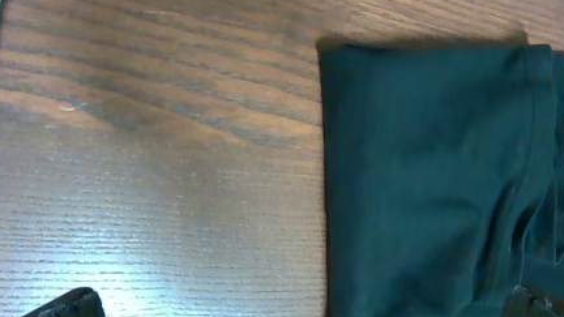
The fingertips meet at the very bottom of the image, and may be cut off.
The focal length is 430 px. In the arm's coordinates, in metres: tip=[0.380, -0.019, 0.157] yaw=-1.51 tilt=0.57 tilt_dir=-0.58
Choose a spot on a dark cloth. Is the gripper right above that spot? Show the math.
Dark cloth: at (524, 157)
Where the gripper would land: (201, 213)
Error right in the image ~ 0.227 m
Error up in the image ~ 0.036 m
Image right, in the arm's axes = (cos(yaw), sin(yaw)) = (cos(-1.51), sin(-1.51)) = (0.061, -0.998)
Image up, in the arm's axes = (-sin(yaw), cos(yaw)) = (0.998, 0.061)
Move = error right * image right + error up * image up = 0.227 * (0.061, -0.998) + 0.036 * (0.998, 0.061) = (0.050, -0.224) m
New position = tip + move = (0.380, -0.019) + (0.050, -0.224) = (0.430, -0.243) m
Length of the move = sqrt(0.050**2 + (-0.224)**2) = 0.230 m
Lined up (within 0.02 m)? 0.230 >= 0.02, so no
